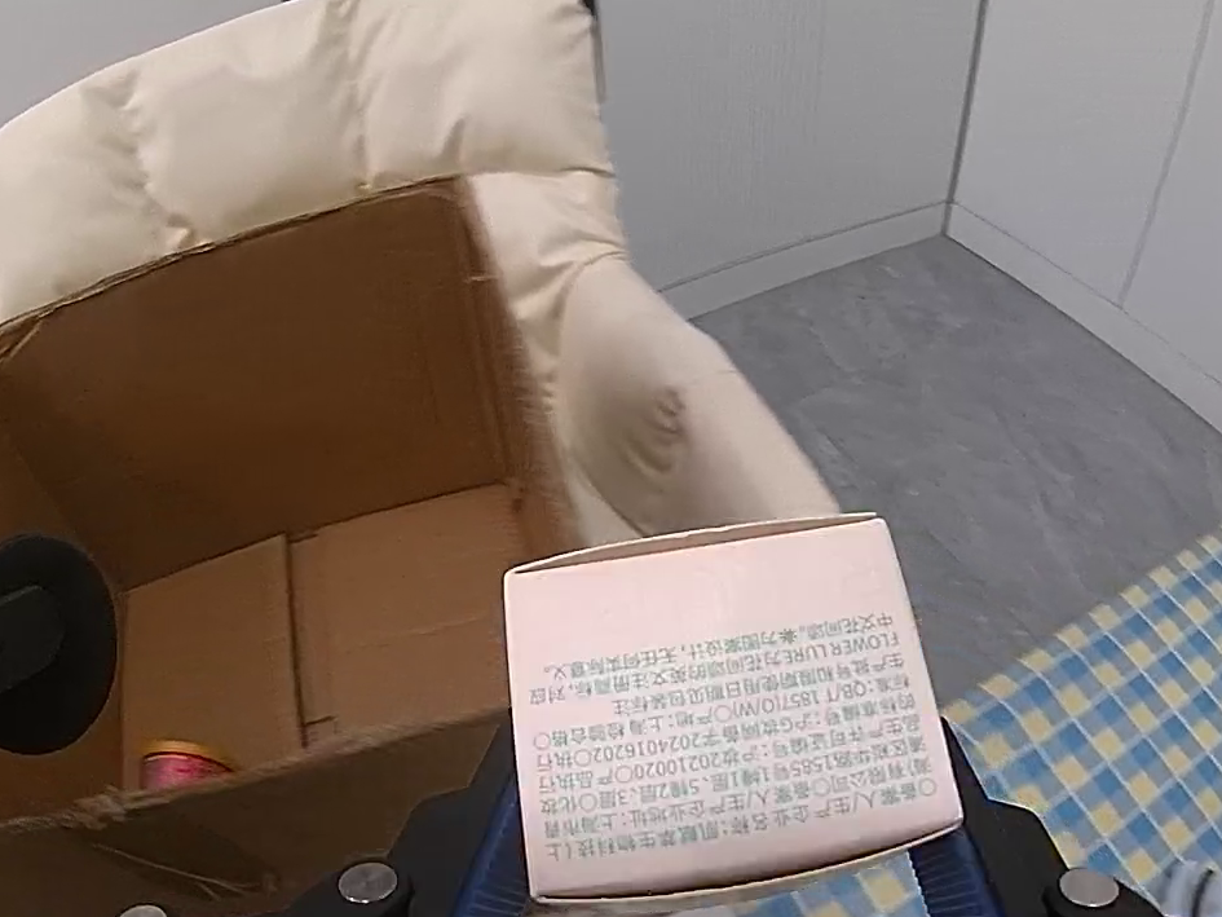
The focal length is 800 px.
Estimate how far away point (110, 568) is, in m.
0.410
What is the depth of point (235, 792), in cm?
16.0
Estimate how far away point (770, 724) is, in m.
0.091
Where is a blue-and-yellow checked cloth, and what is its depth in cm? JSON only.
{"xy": [1221, 717], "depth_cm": 35.6}
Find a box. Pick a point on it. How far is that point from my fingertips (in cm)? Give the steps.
Where the fingertips would meet: at (725, 747), depth ≈ 12.9 cm
Box: at (726, 712), depth ≈ 9.2 cm
Ahead = object depth − fingertip depth = 9.2 − 12.9 = -3.7 cm
Right of the fingertips ≈ 0.0 cm
Down from the fingertips ≈ -1.5 cm
Total distance = √(ahead² + right² + down²) = √((-3.7)² + 0.0² + (-1.5)²) = 4.0 cm
